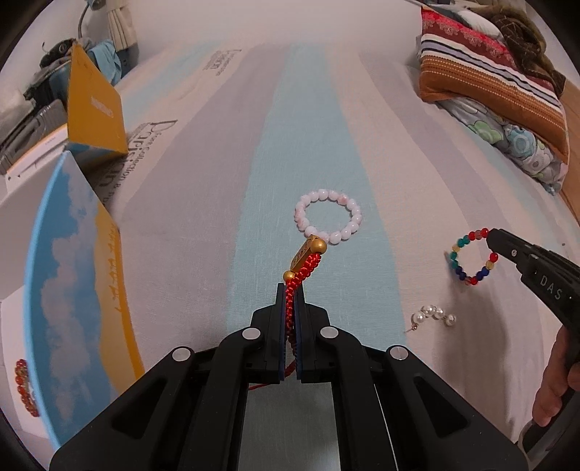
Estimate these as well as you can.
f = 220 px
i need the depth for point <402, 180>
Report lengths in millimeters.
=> 278
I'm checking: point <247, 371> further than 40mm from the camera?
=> Yes
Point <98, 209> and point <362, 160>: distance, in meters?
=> 0.335
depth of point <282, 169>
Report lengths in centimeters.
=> 26.9
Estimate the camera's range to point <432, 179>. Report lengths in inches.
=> 11.4
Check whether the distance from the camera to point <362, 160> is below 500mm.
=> Yes
